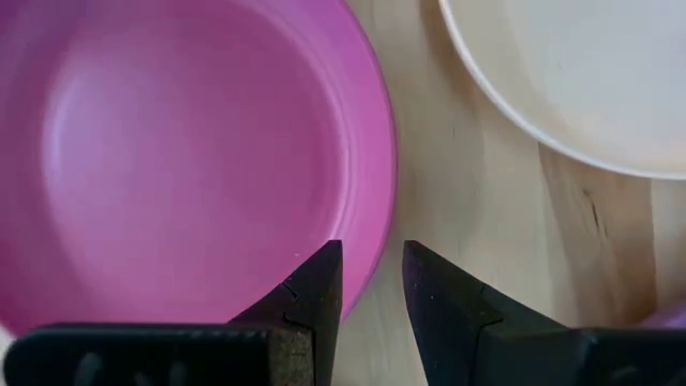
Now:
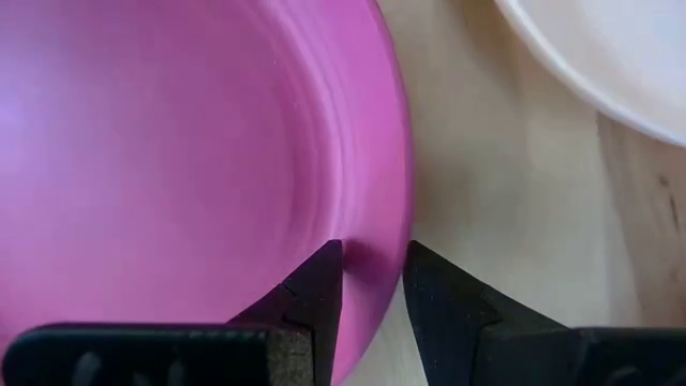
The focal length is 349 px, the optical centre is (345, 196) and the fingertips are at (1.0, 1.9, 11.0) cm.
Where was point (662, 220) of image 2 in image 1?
[587, 221]
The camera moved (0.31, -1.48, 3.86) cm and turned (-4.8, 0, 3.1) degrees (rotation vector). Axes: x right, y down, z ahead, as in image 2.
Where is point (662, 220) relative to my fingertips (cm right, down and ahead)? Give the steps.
Match in image 1: (587, 221)
Lens distortion: small
Without the rotation = (587, 221) rotated by (4.8, 0, -3.1) degrees = (587, 179)
Disparity in x = 587 − 662 = -75 px
Pixels from centre = 587 − 345 = 242 px
Depth = (focal length × move right − pixels from centre × move ahead) / disparity = (349 × 0.31 − 242 × 3.86) / (-75) = (108.19 − 934.12) / (-75) = -825.93 / (-75) = 11.0 cm
Right of the camera ≈ 10.2 cm
Down from the camera ≈ 0.8 cm
From the fingertips = (right, down, depth) − fingertips = (10.2, 0.8, 11.0) − (1.0, 1.9, 11.0) = (9.2, -1.1, 0.0) cm
Between the fingers? no
